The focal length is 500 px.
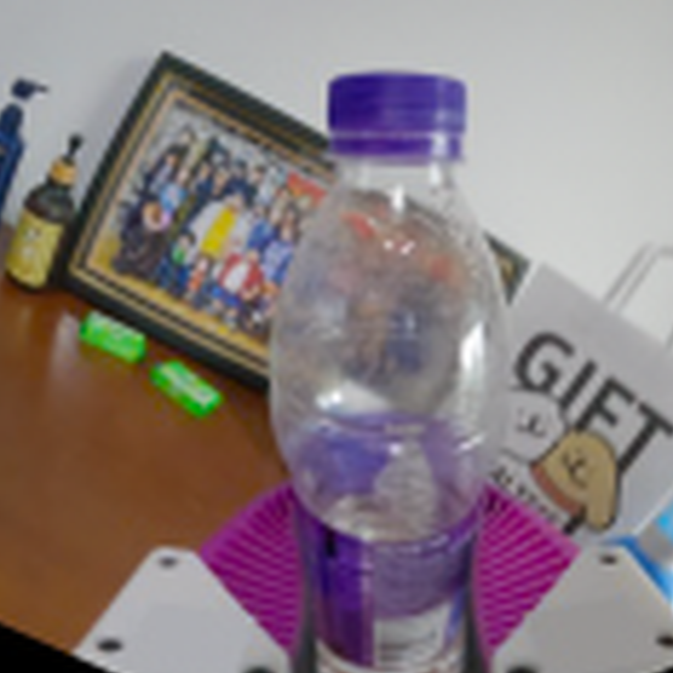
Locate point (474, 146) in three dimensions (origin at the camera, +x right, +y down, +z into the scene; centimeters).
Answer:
(20.3, -28.2, 69.1)

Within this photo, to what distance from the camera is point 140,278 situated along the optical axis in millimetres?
636

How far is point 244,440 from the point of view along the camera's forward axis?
0.577m

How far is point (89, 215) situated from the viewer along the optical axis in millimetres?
598

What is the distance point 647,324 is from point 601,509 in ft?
1.633

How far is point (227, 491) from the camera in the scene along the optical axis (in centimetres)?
48.2

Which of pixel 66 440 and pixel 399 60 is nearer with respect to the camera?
pixel 66 440

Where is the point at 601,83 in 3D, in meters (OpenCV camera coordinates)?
(0.425, -0.407, 0.659)

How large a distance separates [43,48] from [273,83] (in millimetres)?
379

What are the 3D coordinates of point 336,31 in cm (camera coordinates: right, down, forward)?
(-0.9, -42.4, 61.3)

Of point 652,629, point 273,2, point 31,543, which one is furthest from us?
point 273,2

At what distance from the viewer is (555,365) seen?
1.798 feet

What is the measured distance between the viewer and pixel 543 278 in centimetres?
57.5

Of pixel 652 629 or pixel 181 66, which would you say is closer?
pixel 652 629

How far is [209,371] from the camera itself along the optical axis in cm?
67.2

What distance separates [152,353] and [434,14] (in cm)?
61.5

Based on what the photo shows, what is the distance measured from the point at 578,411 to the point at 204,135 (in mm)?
577

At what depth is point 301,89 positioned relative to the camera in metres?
0.642

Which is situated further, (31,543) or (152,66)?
(152,66)

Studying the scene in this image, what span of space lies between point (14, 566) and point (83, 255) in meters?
0.455

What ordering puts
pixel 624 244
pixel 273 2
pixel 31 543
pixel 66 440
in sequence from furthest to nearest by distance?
pixel 624 244, pixel 273 2, pixel 66 440, pixel 31 543

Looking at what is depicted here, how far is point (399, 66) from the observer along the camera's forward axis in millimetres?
640

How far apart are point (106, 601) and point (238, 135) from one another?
0.559 metres
